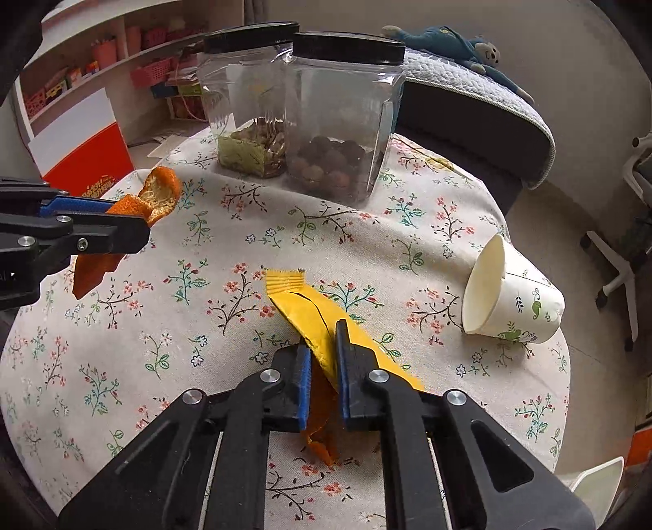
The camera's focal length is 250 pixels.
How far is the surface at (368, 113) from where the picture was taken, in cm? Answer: 16.8 cm
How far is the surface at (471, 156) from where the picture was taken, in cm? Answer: 39.8 cm
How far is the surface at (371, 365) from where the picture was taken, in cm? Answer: 8.9 cm
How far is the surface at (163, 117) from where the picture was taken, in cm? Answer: 95.6 cm
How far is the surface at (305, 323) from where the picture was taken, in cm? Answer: 11.5 cm
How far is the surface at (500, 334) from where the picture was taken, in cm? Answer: 14.9 cm
